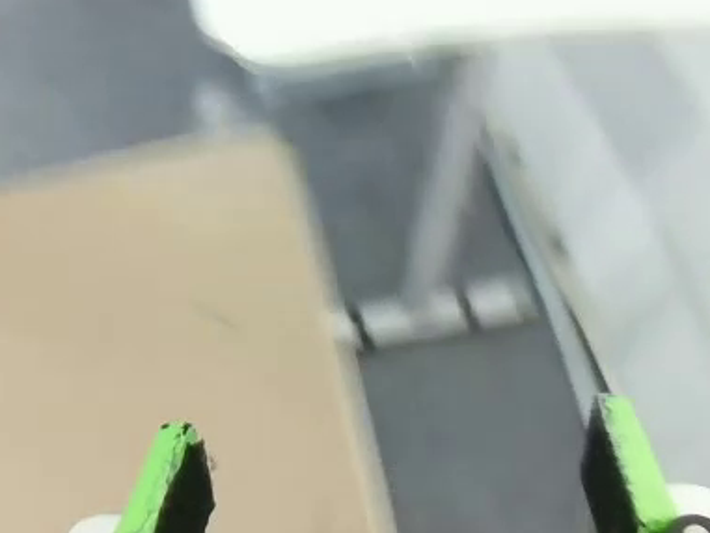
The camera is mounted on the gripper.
Estimate depth: pixel column 259, row 94. Measure in meters.
Answer: 1.91 m
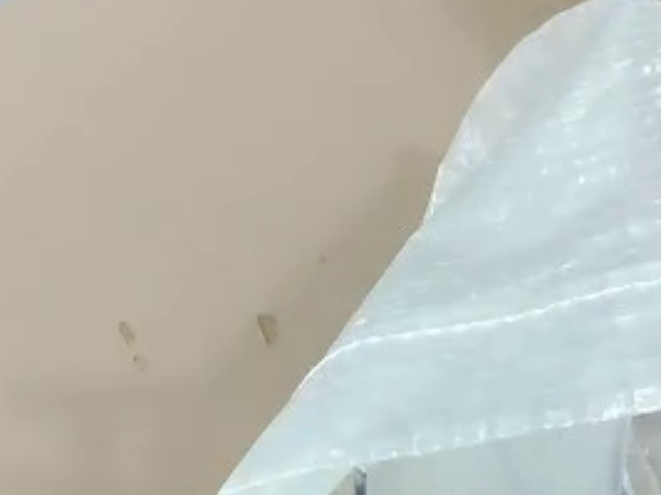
Estimate depth: pixel column 201, row 102. Measure in meters.
Answer: 0.39 m
